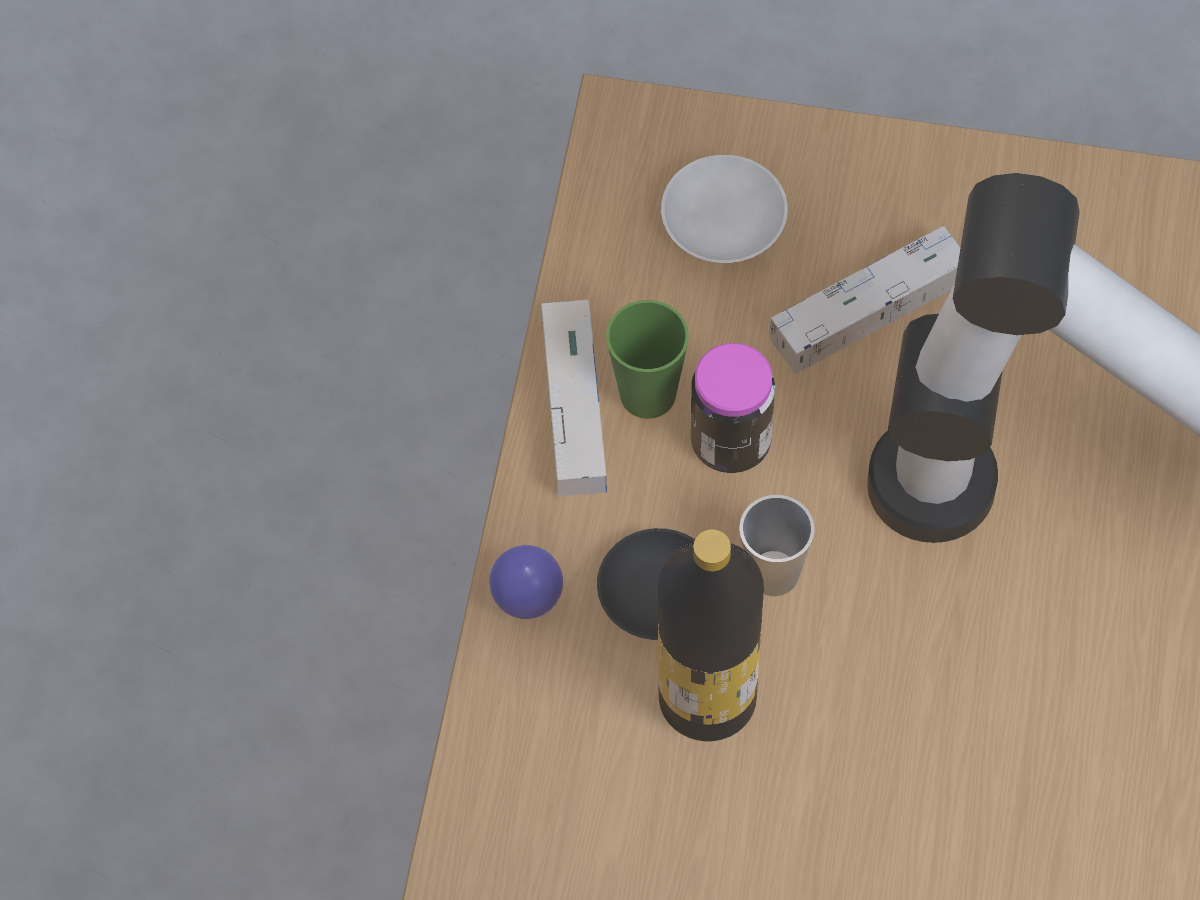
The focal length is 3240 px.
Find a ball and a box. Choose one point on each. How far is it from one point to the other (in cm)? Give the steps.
Ball: pixel (526, 581), depth ~ 288.0 cm
Box: pixel (574, 398), depth ~ 299.5 cm
Gap in the image plane ~ 17.0 cm
Depth gap = 299.5 - 288.0 = 11.5 cm
Distance = sqrt(gap in the image plane**2 + depth gap**2) = sqrt(17.0**2 + 11.5**2) = 20.5 cm
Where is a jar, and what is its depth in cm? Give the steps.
Location: (732, 408)
Edges: (691, 408), (773, 408)
Apparent size = 773 - 691 = 82 px
Actual size ~ 7.4 cm
Depth = focal length * actual size / apparent size = 3240 * 7.4 / 82 = 292.4 cm
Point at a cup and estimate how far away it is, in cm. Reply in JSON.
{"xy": [777, 540], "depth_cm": 293.9}
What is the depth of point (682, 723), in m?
2.855
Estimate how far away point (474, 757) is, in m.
2.872
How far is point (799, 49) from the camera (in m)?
4.177
